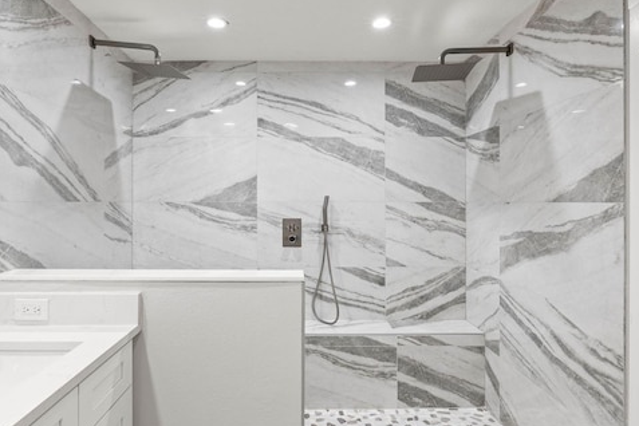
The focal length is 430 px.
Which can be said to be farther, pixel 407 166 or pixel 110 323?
pixel 407 166

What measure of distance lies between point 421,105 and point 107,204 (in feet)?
7.91

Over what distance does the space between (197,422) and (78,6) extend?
220 centimetres

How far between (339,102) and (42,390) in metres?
2.77

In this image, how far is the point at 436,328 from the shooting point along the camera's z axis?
3130 millimetres

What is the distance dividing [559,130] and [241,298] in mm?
1715

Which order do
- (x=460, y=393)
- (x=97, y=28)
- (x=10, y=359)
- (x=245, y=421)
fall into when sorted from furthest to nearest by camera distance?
(x=460, y=393), (x=97, y=28), (x=245, y=421), (x=10, y=359)

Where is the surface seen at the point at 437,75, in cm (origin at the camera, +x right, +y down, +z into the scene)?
(71, -84, 271)

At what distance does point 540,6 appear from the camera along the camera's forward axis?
2.35 meters

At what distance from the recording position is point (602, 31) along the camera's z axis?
1.91m

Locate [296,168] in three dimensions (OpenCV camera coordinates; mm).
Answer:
(-181, -343, 3304)

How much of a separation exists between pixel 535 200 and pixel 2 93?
2588 millimetres

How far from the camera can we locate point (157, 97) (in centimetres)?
323

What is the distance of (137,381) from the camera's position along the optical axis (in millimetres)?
1677

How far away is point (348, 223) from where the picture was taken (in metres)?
3.32

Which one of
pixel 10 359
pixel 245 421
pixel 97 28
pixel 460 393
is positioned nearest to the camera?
pixel 10 359

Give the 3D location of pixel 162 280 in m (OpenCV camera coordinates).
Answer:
(-0.62, 0.27, 1.68)

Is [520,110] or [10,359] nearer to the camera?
[10,359]

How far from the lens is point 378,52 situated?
3.15m

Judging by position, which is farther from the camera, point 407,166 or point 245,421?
point 407,166

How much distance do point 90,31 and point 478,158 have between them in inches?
106

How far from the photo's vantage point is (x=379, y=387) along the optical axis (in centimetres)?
296

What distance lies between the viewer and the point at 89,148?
2531mm
